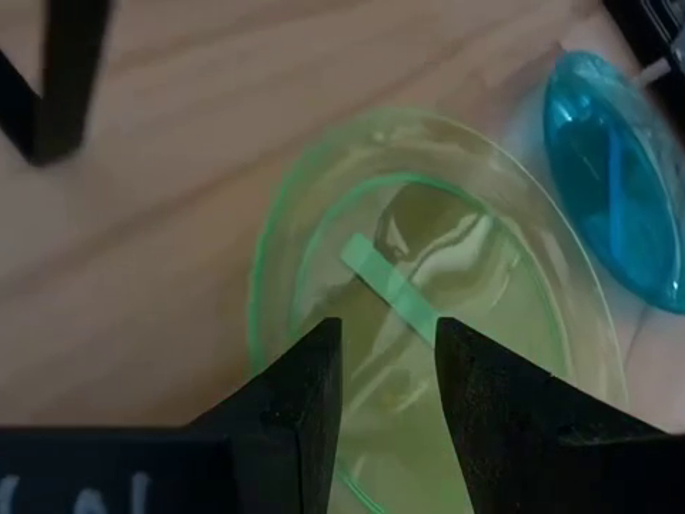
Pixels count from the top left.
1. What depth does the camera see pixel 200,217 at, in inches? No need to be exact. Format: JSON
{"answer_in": 5}
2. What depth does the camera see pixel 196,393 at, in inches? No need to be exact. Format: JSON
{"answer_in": 4}
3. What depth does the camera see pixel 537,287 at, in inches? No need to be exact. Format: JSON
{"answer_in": 8}
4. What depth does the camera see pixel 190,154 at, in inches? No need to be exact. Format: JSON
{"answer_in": 5}
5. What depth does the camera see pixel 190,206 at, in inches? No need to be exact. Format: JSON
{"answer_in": 5}
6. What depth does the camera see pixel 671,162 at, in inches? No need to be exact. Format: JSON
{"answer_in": 12}
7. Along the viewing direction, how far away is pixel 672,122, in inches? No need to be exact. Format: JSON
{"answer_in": 14}
